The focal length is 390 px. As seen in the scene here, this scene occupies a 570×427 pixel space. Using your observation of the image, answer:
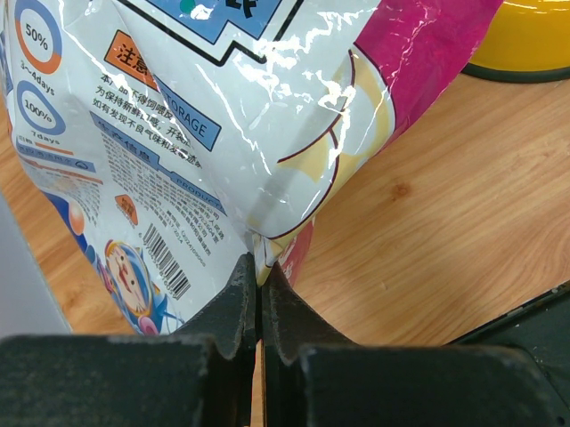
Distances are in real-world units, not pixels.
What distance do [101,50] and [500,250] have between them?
284 millimetres

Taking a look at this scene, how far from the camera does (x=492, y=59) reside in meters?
0.28

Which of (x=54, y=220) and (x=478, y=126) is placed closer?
(x=478, y=126)

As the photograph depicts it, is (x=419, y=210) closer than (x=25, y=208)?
Yes

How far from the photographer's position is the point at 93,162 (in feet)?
0.56

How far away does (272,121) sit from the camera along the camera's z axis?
10.3 cm

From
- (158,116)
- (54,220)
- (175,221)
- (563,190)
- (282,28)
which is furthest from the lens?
(54,220)

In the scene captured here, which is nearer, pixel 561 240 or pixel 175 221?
pixel 175 221

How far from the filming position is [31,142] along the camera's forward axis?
0.562ft

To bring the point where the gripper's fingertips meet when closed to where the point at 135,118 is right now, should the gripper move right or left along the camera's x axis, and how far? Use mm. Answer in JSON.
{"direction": "left", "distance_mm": 44}

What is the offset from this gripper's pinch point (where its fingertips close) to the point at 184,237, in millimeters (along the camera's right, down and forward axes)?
(-34, -9, 16)

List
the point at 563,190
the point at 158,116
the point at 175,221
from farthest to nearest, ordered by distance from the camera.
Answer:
the point at 563,190, the point at 175,221, the point at 158,116

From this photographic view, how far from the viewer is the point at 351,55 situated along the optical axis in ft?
0.32

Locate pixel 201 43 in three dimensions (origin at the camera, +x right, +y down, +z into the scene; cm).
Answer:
(-2.3, -4.7, 10.6)

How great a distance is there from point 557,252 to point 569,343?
6.4cm

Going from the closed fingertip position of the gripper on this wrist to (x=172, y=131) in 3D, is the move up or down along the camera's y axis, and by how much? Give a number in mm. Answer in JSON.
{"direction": "up", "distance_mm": 48}

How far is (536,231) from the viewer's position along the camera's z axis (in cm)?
28.3

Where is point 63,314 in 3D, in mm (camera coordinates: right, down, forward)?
(-232, 106, 387)

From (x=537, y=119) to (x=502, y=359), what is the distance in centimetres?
30.5

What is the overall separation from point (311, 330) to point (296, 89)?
6.0 centimetres

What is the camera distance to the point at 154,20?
0.359 ft

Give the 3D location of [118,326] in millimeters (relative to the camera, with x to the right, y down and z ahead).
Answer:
(-164, 112, 368)

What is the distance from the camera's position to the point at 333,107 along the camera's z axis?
0.10m

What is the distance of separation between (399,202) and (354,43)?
22.3 centimetres

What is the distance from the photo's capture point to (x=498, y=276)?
0.29m

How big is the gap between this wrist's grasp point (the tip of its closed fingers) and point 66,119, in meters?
0.10

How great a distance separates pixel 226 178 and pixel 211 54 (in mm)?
34
